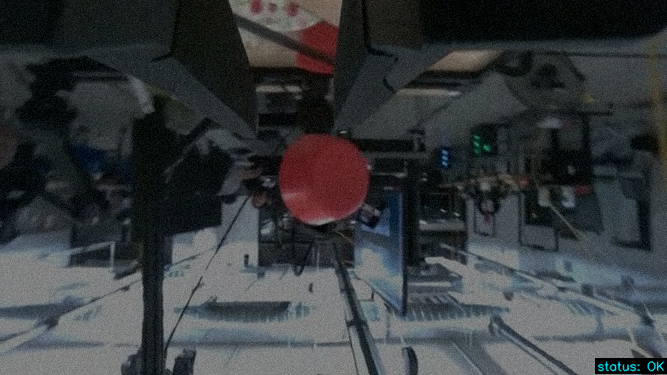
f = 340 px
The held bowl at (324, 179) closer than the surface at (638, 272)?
yes
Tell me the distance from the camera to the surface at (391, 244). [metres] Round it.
about 1.2 meters
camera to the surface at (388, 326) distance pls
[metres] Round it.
about 4.4 meters
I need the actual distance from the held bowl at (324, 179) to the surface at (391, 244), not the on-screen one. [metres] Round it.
about 0.8 meters
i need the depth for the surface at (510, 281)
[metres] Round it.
about 5.0 meters
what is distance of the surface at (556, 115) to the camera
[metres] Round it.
about 3.7 meters
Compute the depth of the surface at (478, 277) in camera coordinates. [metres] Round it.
about 5.3 meters
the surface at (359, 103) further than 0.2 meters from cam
no
